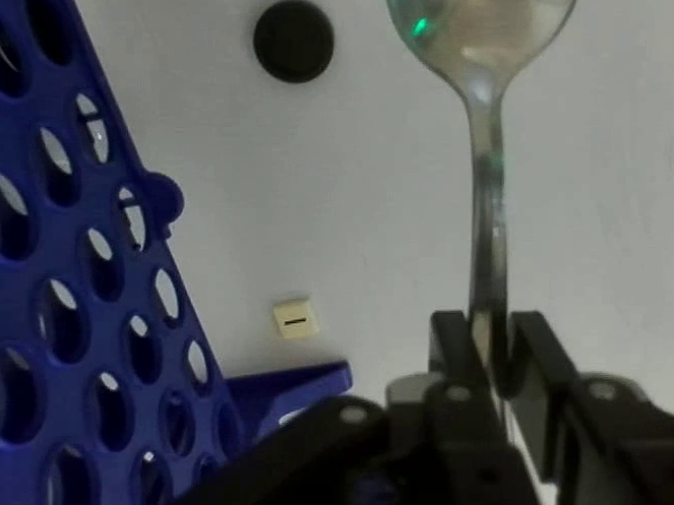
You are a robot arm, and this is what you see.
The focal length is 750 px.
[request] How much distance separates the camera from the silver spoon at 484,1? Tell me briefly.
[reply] About 140 mm from the camera.
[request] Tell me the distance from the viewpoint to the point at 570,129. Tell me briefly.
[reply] The depth is 303 mm.
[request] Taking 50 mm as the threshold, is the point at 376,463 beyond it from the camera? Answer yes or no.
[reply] yes
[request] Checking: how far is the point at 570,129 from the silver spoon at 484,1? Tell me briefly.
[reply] The distance is about 177 mm.
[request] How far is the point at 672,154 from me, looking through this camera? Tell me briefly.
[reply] I'd estimate 304 mm.
